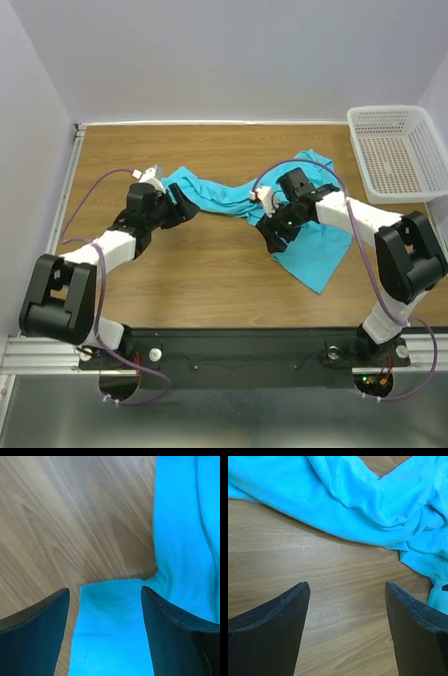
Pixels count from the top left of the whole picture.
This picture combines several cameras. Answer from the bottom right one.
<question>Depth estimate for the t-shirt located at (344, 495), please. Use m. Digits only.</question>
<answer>0.215</answer>
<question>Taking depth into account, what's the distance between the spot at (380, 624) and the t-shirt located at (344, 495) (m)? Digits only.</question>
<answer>0.184</answer>
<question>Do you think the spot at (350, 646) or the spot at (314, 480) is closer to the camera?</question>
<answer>spot at (314, 480)</answer>
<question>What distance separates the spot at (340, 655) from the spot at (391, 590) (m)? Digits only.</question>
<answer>0.156</answer>
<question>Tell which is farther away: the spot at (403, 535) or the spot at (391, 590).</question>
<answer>spot at (403, 535)</answer>
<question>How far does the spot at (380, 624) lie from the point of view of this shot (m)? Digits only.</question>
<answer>0.286</answer>
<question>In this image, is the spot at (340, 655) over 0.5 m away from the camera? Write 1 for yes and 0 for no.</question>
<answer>0</answer>
